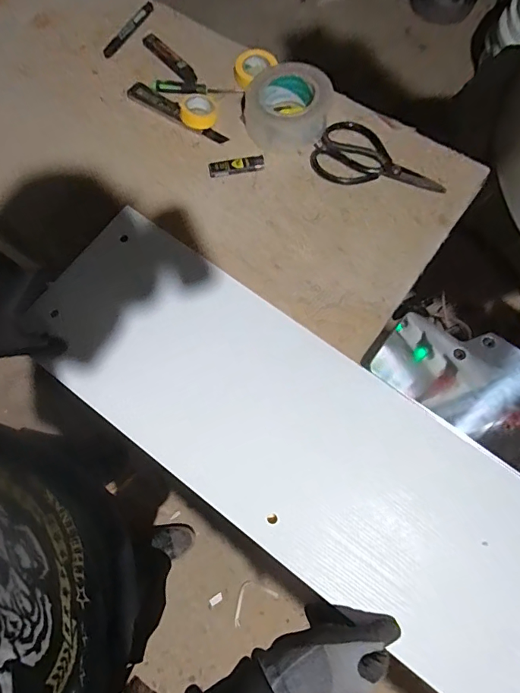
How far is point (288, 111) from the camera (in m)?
0.623
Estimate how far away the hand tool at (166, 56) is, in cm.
71.3
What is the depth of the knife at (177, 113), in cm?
68.2
